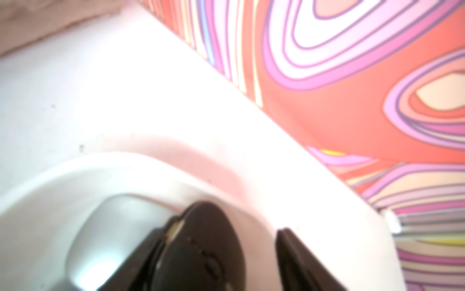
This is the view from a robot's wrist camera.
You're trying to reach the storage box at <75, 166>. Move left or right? left
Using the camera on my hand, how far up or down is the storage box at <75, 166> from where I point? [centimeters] 4.4 up
